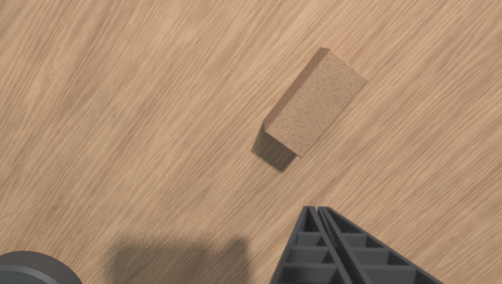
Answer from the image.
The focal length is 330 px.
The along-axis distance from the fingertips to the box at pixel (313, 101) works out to 0.08 metres.
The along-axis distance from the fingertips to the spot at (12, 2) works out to 0.12 metres.
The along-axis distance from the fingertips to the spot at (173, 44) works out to 0.11 metres.
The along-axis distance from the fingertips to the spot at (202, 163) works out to 0.12 metres.
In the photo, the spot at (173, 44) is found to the left of the gripper.
